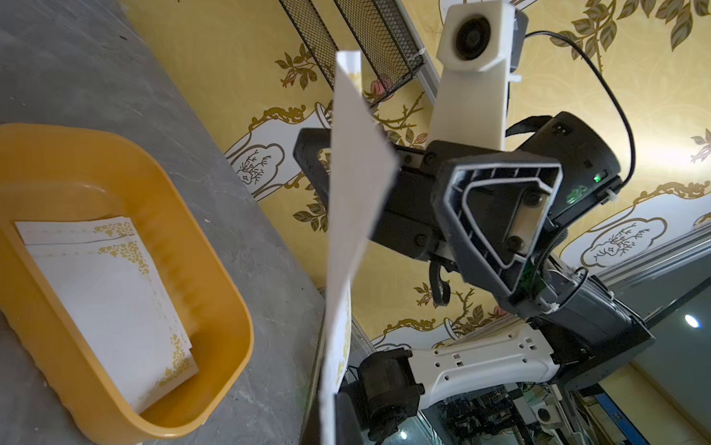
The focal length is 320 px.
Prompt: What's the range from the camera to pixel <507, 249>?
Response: I'd estimate 17.6 centimeters.

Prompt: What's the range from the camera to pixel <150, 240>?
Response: I'd estimate 32.6 centimeters.

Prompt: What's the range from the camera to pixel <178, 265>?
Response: I'd estimate 33.0 centimeters.

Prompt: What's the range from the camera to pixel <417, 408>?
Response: I'd estimate 42.2 centimeters.

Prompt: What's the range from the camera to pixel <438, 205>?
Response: I'd estimate 14.8 centimeters.

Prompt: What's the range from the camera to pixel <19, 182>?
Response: I'd estimate 23.5 centimeters.

